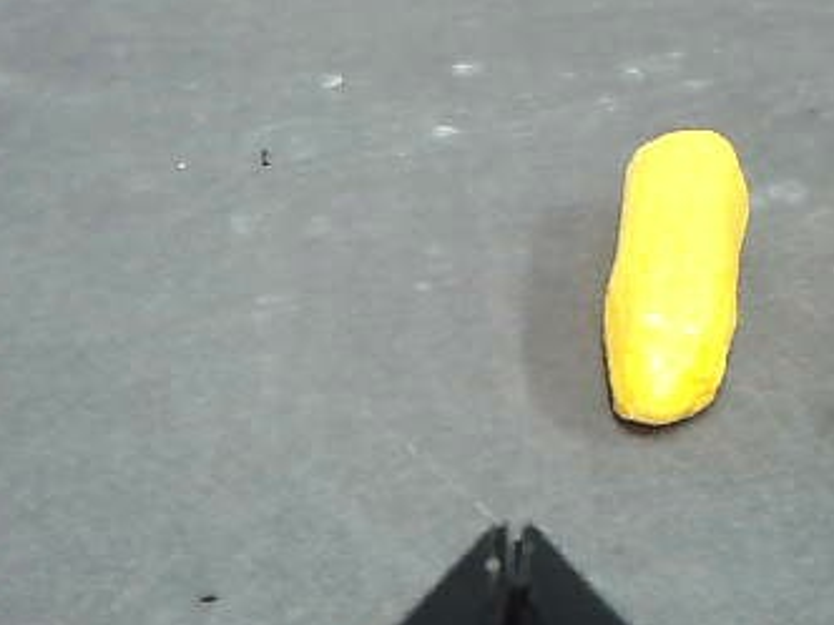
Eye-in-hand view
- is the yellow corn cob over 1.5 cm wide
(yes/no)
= Yes.
